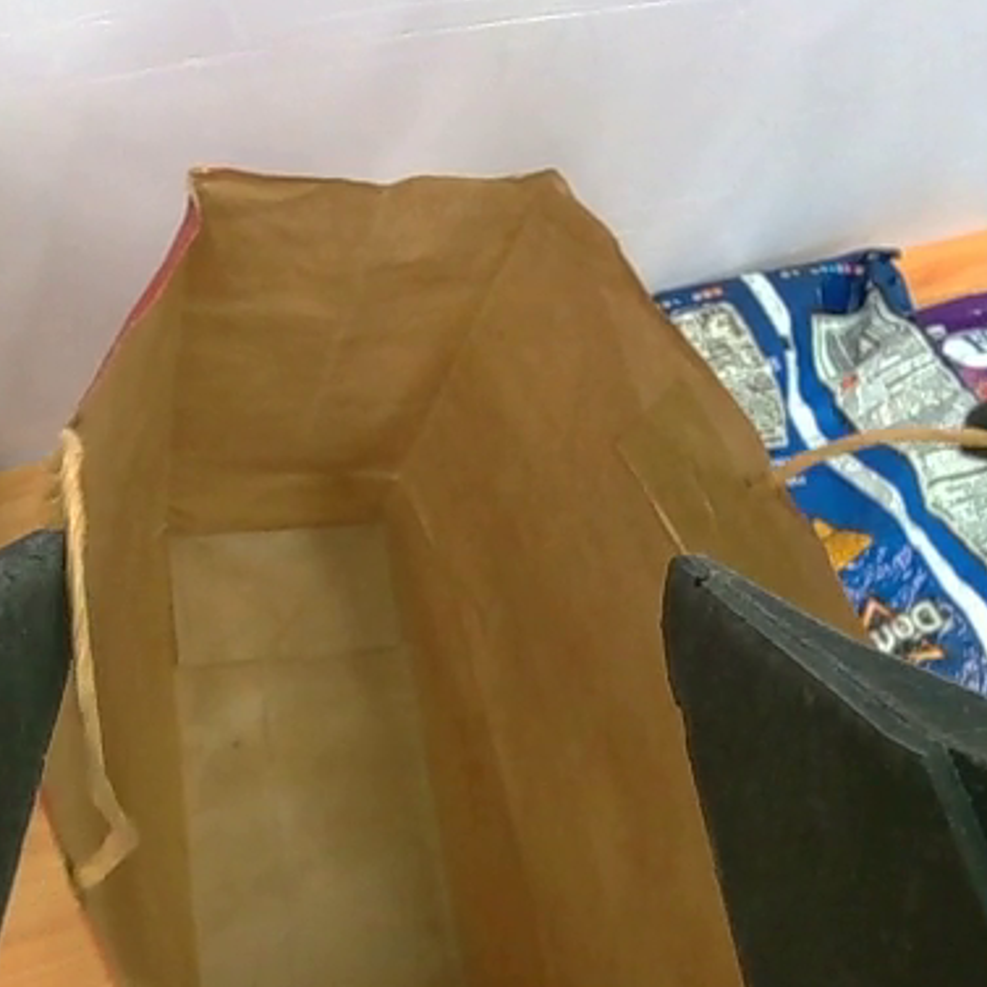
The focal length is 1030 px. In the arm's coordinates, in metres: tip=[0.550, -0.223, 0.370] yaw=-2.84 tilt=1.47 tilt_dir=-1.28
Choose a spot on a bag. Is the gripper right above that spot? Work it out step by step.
Bag: at (399, 448)
Where the gripper would land: (267, 930)
Error right in the image: about 0.041 m
Error up in the image: about 0.192 m
Image right, in the arm's axes = (cos(yaw), sin(yaw)) = (cos(-2.84), sin(-2.84)) = (-0.955, -0.297)
Image up, in the arm's axes = (-sin(yaw), cos(yaw)) = (0.297, -0.955)
Move = error right * image right + error up * image up = 0.041 * (-0.955, -0.297) + 0.192 * (0.297, -0.955) = (0.018, -0.196) m
Goal = tip + move = (0.550, -0.223) + (0.018, -0.196) = (0.568, -0.419) m
Length of the move = sqrt(0.018^2 + (-0.196)^2) = 0.197 m
Lined up (within 0.02 m)? 0.197 >= 0.02, so no
